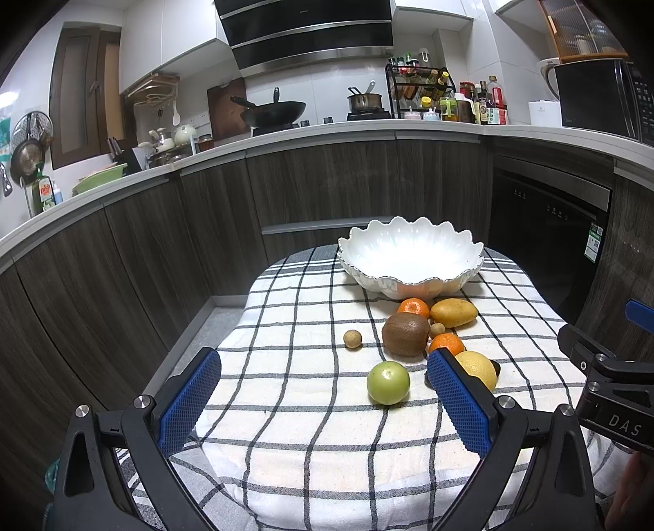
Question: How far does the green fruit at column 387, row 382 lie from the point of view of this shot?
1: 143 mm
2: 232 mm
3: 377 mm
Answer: 2: 232 mm

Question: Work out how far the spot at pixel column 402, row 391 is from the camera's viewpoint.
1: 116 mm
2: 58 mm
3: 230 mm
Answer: 3: 230 mm

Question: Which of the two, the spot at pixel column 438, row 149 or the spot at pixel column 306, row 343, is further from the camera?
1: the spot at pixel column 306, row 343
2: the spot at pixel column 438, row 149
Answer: 2: the spot at pixel column 438, row 149

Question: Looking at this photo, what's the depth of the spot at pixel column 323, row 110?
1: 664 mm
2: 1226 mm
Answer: 2: 1226 mm

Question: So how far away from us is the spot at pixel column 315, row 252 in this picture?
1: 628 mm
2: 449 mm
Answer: 1: 628 mm

